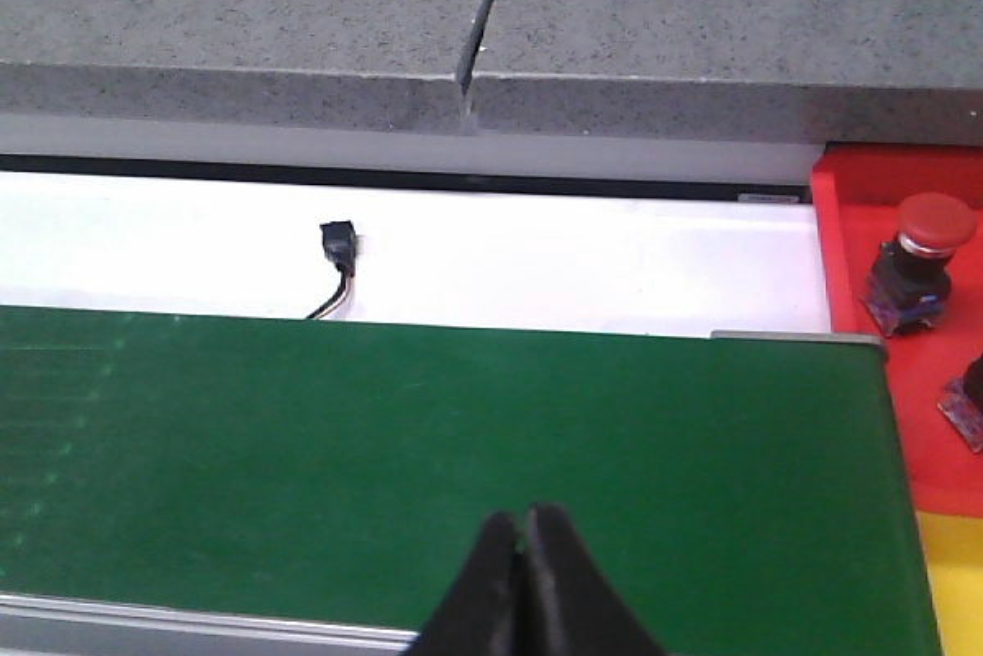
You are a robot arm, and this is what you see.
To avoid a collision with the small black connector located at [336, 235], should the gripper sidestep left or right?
Right.

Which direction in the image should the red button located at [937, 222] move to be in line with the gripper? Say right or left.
Left.

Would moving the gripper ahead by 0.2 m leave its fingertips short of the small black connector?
Yes.

